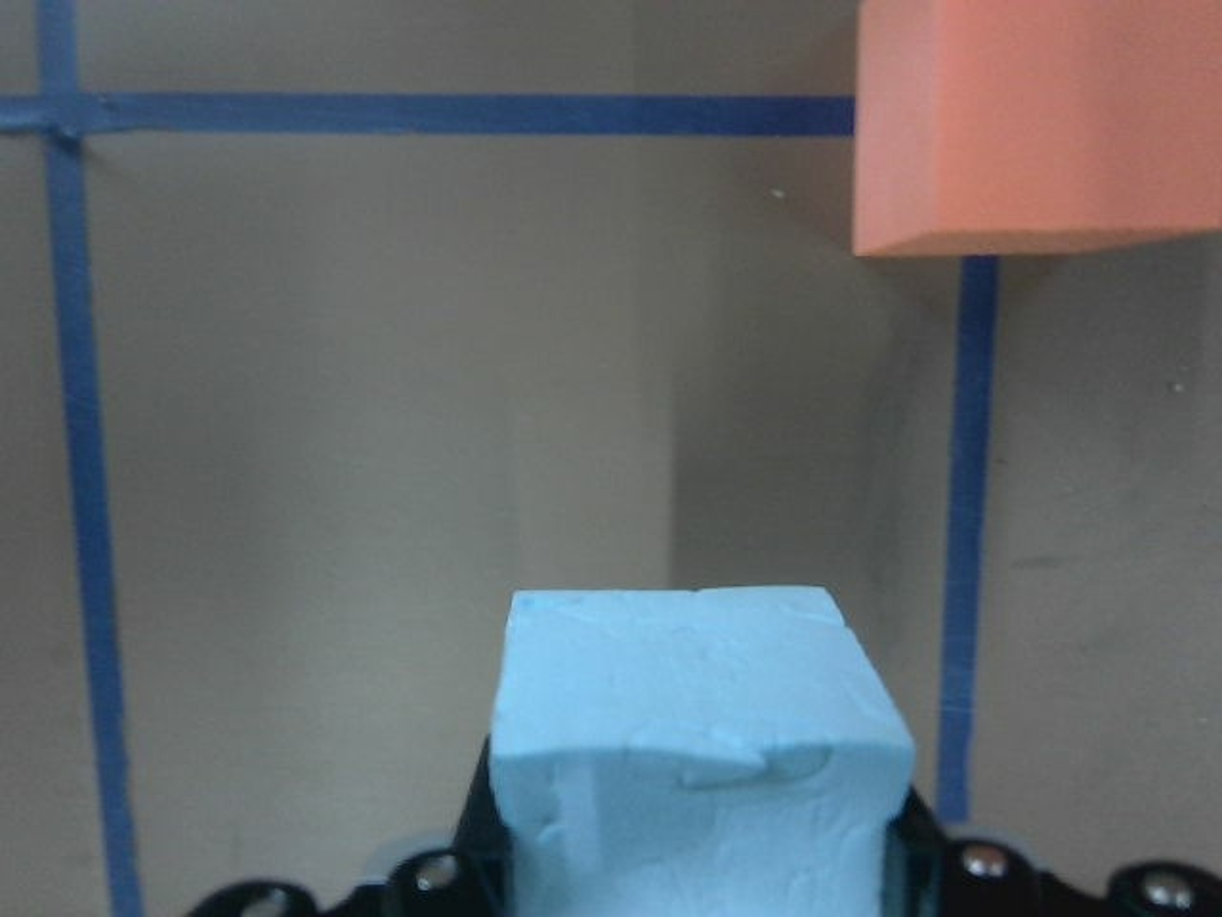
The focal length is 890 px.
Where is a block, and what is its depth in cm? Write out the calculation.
Location: (701, 749)
Edges: (491, 751), (913, 751)
Span in pixels = 913 - 491 = 422 px
Real span ~ 6.3 cm
Depth = focal length * real span / span in pixels = 890 * 6.3 / 422 = 13.3 cm
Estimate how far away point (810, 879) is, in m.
0.137
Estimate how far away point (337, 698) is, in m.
0.253
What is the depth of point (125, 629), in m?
0.250
